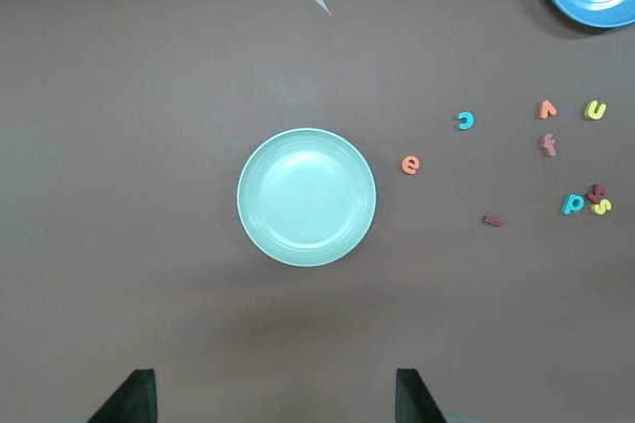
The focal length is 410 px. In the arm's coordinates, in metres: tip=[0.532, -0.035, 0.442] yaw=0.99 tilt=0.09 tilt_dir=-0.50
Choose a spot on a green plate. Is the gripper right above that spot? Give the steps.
Green plate: at (305, 191)
Going straight down, the gripper lands at: (293, 214)
Gap right in the picture ~ 0.018 m
Gap up in the picture ~ 0.033 m
Picture right, in the arm's axes = (cos(yaw), sin(yaw)) = (cos(0.99), sin(0.99)) = (0.549, 0.836)
Picture up, in the arm's axes = (-sin(yaw), cos(yaw)) = (-0.836, 0.549)
Move = gap right * picture right + gap up * picture up = 0.018 * (0.549, 0.836) + 0.033 * (-0.836, 0.549) = (-0.018, 0.033) m
Goal = tip + move = (0.532, -0.035) + (-0.018, 0.033) = (0.514, -0.002) m
Distance to move = sqrt((-0.018)**2 + 0.033**2) = 0.038 m
Lined up (within 0.02 m)? 0.038 >= 0.02, so no
